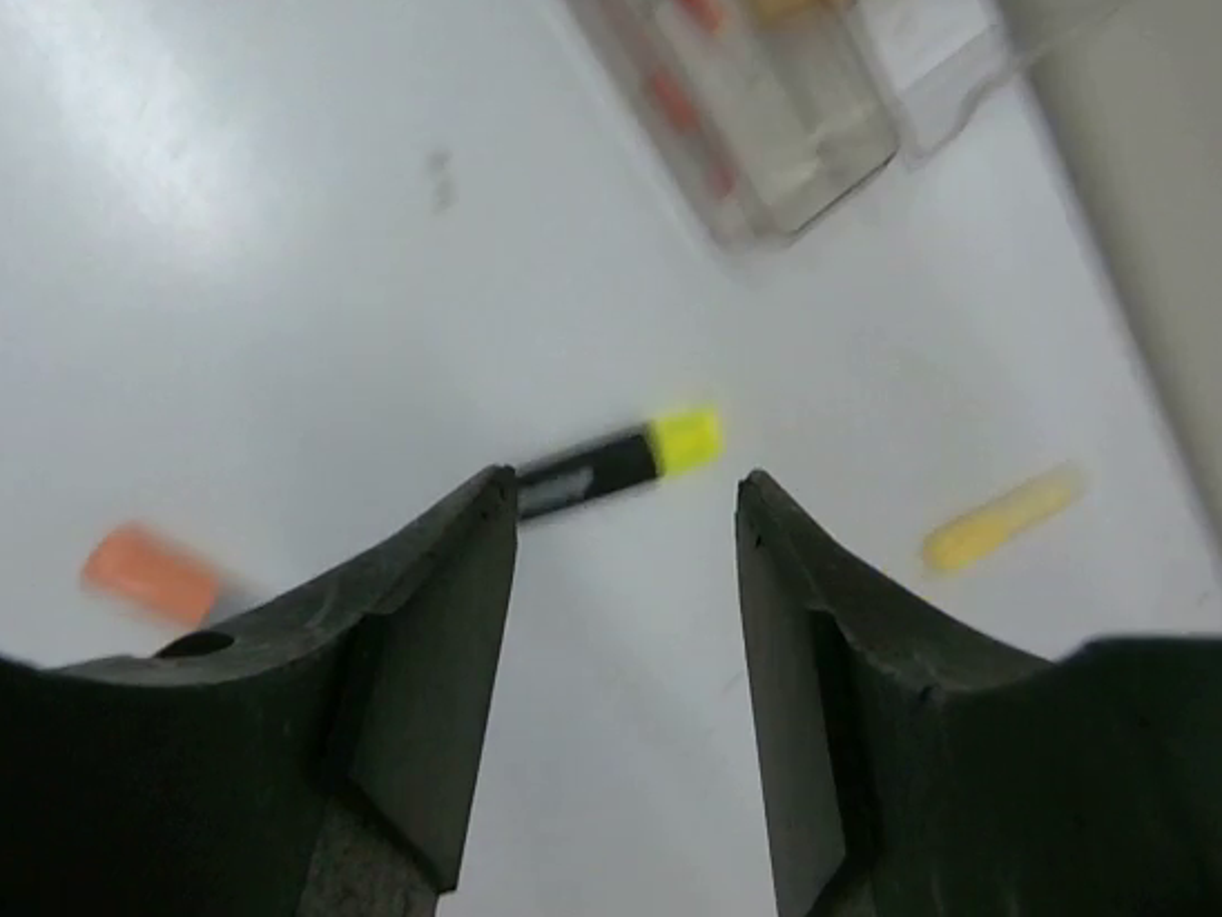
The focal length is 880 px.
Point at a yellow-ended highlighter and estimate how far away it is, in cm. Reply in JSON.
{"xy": [605, 462], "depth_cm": 39.9}
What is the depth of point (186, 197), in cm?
33.2
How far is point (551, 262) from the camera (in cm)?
39.3
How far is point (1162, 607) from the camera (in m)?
0.586
